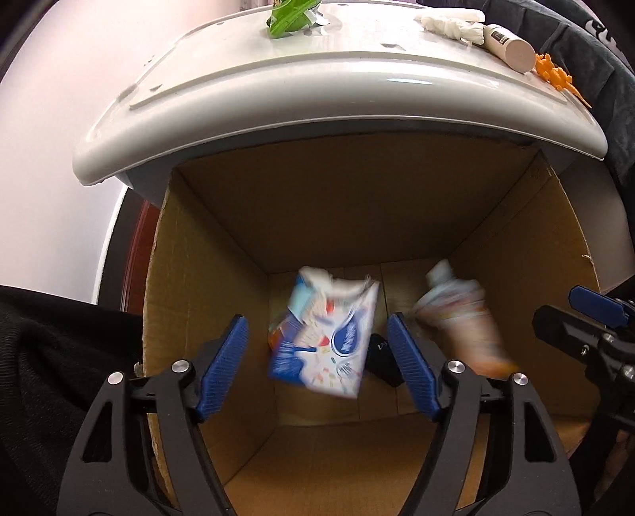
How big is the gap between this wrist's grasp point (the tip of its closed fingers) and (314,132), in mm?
124

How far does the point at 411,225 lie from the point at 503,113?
196 mm

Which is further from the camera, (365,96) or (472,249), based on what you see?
(472,249)

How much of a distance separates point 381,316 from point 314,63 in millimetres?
373

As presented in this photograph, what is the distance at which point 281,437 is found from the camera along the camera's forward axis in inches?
11.41

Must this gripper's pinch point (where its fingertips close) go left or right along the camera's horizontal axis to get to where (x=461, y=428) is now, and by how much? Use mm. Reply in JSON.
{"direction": "right", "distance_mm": 38}

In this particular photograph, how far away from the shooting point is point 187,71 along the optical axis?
0.16 meters

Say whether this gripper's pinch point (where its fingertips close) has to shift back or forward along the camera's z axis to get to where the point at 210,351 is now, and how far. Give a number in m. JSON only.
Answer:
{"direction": "back", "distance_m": 0.047}

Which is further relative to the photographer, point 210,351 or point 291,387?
point 291,387

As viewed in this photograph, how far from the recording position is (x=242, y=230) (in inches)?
10.91

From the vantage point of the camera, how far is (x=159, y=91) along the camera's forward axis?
0.480ft

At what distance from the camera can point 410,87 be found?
111 millimetres

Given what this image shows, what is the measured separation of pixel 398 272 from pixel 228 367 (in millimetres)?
377

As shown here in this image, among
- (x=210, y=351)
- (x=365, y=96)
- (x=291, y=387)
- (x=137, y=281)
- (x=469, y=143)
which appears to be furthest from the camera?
(x=137, y=281)

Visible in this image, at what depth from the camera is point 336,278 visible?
16.70 inches

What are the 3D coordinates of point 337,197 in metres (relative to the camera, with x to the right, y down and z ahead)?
(0.018, -0.059, 0.231)

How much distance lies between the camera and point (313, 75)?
11.5cm

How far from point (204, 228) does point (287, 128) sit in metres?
0.13

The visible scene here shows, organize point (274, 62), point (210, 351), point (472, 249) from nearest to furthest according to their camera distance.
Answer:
point (210, 351)
point (274, 62)
point (472, 249)

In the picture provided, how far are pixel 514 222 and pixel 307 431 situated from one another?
0.42 metres

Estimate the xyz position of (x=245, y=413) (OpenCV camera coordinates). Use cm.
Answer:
(-8.8, 18.5, 23.9)

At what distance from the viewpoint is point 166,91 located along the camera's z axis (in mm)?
142

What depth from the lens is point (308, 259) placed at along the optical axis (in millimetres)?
381

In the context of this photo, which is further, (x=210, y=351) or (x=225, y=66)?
(x=225, y=66)

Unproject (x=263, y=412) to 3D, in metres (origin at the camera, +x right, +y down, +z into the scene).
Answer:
(-0.079, 0.223, 0.295)

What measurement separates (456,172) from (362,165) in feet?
0.32

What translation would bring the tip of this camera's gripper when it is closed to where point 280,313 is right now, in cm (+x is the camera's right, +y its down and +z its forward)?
(-6.6, 6.1, 28.3)
